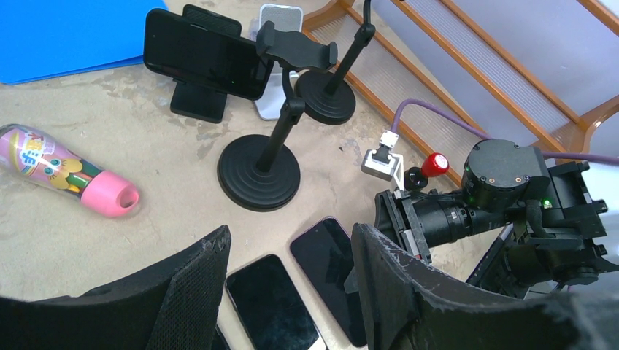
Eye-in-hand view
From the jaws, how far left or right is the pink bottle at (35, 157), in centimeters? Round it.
left: 26
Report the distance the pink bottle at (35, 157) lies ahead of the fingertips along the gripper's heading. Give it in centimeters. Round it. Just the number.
13
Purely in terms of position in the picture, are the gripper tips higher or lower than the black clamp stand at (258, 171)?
lower
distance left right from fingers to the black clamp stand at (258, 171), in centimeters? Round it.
left: 6
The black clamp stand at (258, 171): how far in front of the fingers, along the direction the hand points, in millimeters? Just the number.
203
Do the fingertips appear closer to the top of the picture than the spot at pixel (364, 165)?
no
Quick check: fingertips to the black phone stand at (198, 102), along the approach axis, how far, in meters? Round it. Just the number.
0.29
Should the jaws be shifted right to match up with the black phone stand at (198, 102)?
no
